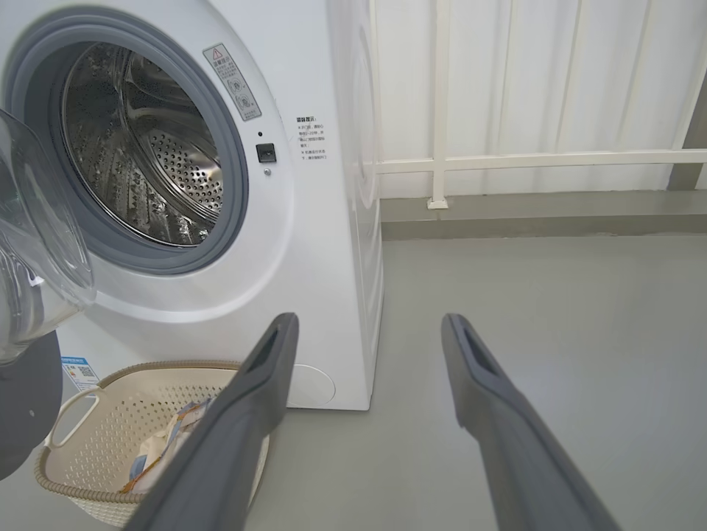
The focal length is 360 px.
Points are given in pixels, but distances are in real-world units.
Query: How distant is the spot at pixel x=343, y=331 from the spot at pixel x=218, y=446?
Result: 18.1 inches.
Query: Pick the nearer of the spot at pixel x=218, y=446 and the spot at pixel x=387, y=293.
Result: The spot at pixel x=218, y=446.
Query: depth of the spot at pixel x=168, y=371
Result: 23.3 inches.
